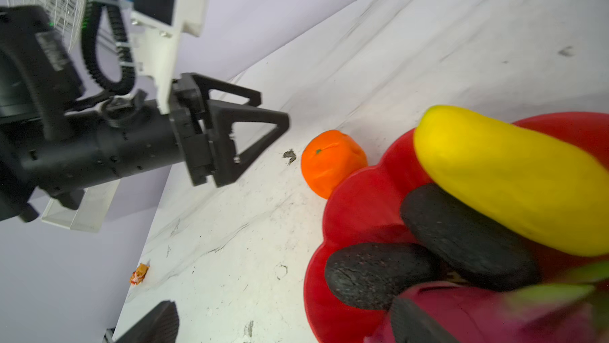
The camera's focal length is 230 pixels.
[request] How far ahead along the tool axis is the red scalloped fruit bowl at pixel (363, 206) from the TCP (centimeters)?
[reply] Approximately 13.7 cm.
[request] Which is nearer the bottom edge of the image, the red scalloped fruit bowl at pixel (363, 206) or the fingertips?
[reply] The fingertips are closer to the bottom edge than the red scalloped fruit bowl at pixel (363, 206).
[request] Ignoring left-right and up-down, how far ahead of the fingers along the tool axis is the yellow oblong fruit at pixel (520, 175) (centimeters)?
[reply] 5.6 cm or so.
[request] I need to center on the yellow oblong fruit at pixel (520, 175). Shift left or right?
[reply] Right, judging by the image.
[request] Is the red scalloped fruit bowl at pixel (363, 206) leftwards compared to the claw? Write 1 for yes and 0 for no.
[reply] 0
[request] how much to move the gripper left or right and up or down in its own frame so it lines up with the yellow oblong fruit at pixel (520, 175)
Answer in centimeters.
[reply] To line the gripper up with the yellow oblong fruit at pixel (520, 175) in its own frame, it should move 14.1 cm right and 3.1 cm up.
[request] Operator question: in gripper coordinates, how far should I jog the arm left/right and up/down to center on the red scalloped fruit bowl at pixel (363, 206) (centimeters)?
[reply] It's 8.7 cm right and 4.1 cm down in the gripper's frame.
